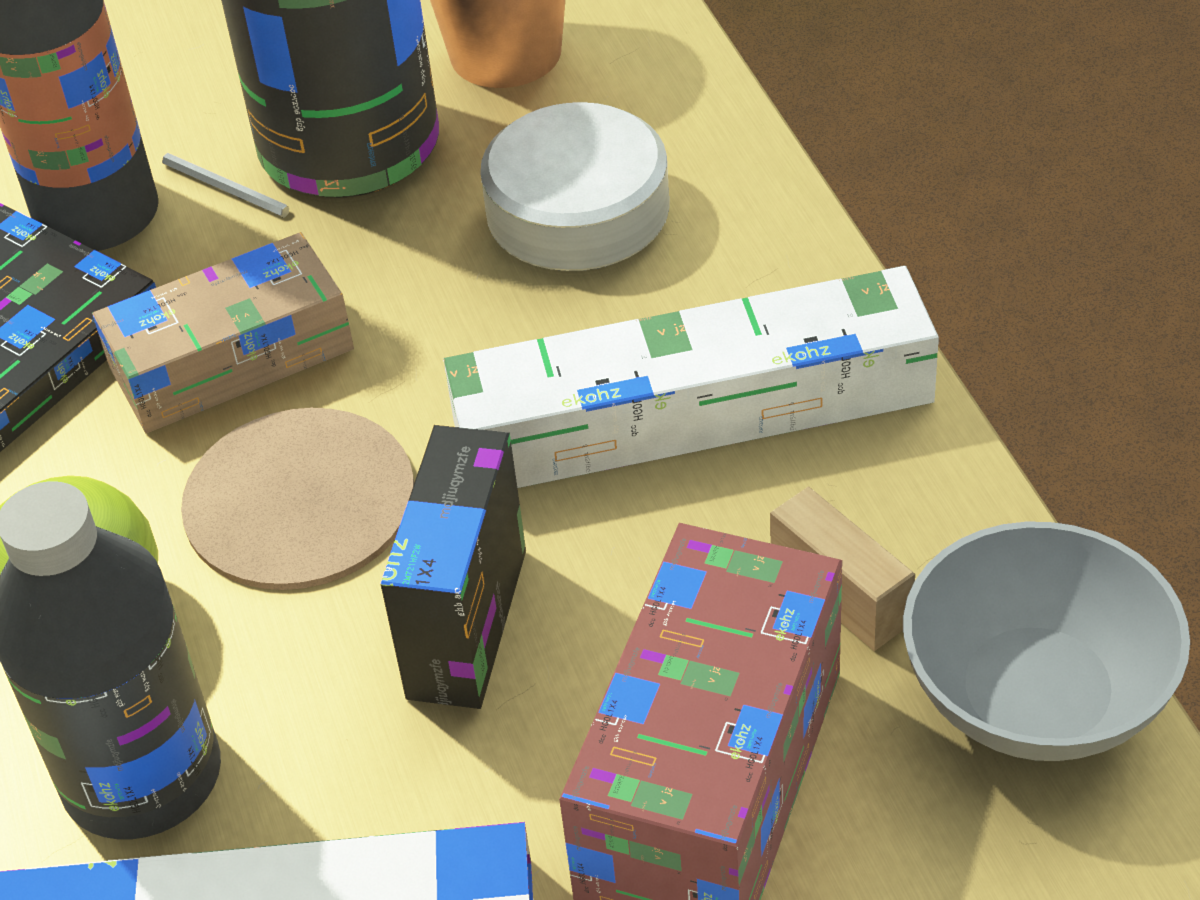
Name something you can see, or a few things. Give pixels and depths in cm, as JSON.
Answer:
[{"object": "bowl", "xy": [1045, 639], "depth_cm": 85.6}, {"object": "box", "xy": [224, 331], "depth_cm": 95.4}]

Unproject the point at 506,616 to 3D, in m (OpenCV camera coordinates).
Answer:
(-0.037, 0.065, 0.882)

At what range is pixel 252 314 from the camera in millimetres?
960

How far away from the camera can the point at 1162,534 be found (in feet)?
6.591

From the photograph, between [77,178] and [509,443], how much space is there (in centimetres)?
28.4

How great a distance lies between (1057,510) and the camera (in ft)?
6.679

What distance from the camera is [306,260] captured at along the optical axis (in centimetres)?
98.1

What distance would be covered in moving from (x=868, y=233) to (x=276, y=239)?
1.332 metres

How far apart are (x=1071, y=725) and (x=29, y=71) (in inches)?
20.34

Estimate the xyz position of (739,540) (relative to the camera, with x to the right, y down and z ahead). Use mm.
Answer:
(51, 33, 812)

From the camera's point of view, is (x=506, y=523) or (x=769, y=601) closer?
(x=769, y=601)

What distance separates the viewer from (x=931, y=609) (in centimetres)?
84.3

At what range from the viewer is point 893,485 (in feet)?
3.012

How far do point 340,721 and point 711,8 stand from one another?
1.835 meters

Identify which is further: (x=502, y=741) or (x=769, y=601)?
(x=502, y=741)

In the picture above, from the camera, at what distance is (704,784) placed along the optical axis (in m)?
0.743

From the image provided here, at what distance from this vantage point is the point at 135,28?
3.813ft

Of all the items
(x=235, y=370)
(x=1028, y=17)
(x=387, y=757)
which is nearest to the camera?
(x=387, y=757)
